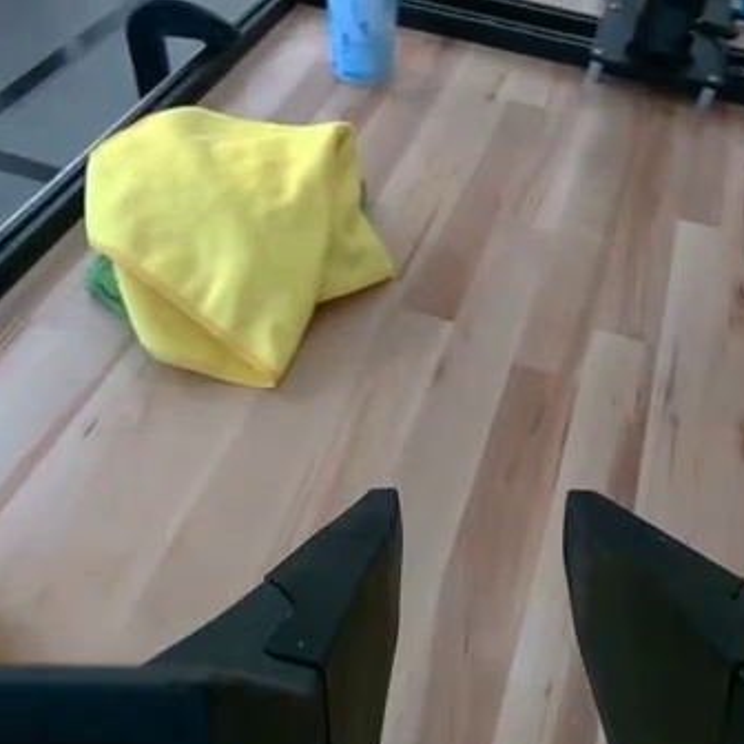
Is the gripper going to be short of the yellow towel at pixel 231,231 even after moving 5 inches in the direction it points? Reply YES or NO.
YES
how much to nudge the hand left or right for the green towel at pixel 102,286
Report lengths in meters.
left 0.205 meters
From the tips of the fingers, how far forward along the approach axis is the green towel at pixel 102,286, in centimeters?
33.0 centimeters
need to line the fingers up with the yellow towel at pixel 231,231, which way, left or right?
left
